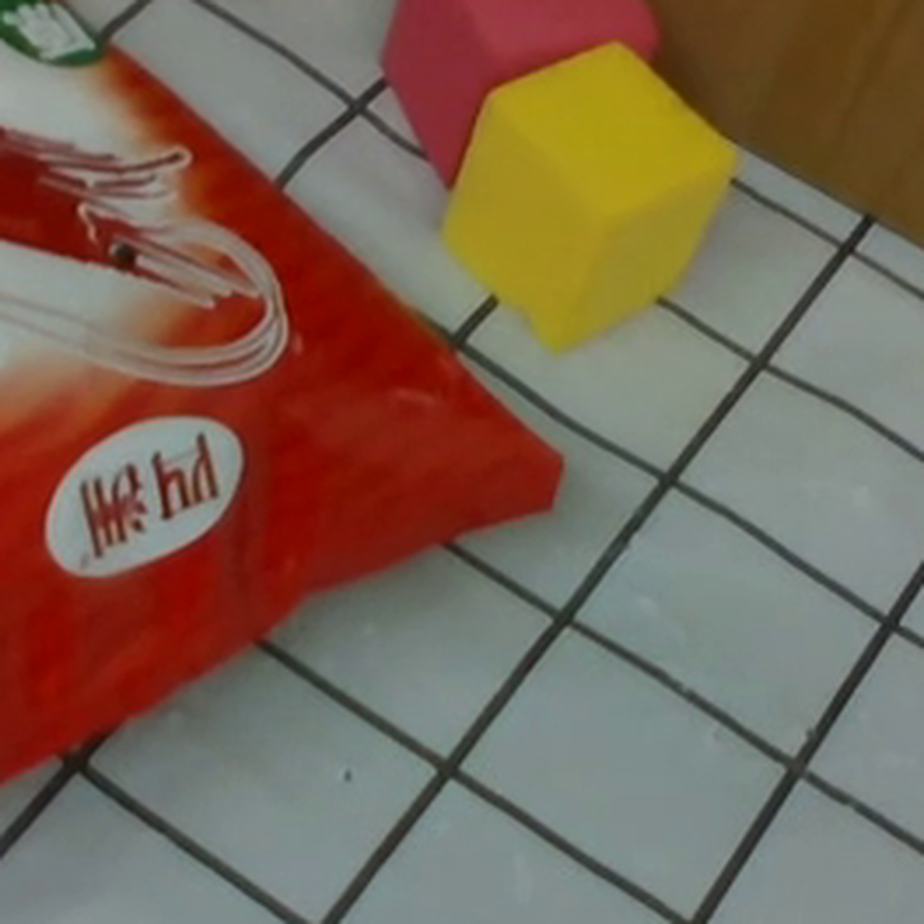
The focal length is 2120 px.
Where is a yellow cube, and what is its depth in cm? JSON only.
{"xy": [589, 190], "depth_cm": 36.8}
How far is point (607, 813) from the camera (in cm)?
34.7
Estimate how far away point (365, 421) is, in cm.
32.2
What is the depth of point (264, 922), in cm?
32.5
